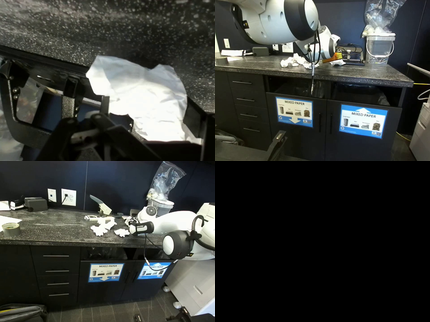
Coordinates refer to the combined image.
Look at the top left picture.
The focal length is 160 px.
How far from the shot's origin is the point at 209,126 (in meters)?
0.099

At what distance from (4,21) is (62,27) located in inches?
2.98

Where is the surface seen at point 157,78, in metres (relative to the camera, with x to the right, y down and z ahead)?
(0.046, -0.002, 0.148)

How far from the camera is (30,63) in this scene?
0.248 metres

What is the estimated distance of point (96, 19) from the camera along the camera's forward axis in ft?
0.447

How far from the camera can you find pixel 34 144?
11.67 inches

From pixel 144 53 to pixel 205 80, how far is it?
74 millimetres

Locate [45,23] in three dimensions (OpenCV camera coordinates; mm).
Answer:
(-61, -56, 165)

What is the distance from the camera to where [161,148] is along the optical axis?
8.9 centimetres

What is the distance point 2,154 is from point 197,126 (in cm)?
42.3

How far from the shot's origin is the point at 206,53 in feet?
0.428

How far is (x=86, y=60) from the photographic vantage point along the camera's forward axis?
219 mm

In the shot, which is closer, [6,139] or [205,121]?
[205,121]

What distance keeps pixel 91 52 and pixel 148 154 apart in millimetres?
141

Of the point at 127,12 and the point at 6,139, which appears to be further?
the point at 6,139

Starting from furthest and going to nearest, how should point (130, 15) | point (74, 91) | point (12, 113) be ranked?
1. point (12, 113)
2. point (74, 91)
3. point (130, 15)

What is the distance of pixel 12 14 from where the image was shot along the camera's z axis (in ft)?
0.556
